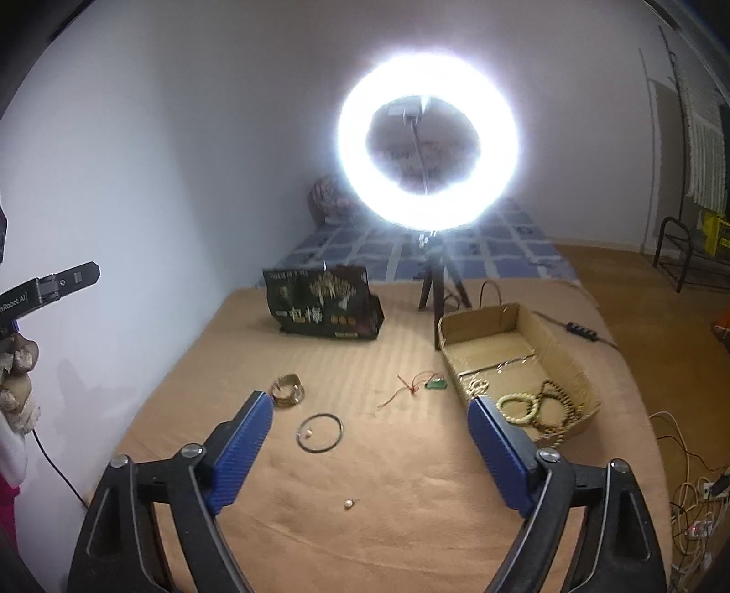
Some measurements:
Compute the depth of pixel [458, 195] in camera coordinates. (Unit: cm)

Looks like 37.5 centimeters.

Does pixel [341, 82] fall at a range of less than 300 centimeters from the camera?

yes

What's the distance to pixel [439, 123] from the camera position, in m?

Approximately 0.321 meters.

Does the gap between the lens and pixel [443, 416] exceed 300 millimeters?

yes

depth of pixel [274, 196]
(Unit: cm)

97.8 centimeters, roughly.

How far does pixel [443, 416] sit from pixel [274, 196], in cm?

Straight line: 97.9 centimeters.

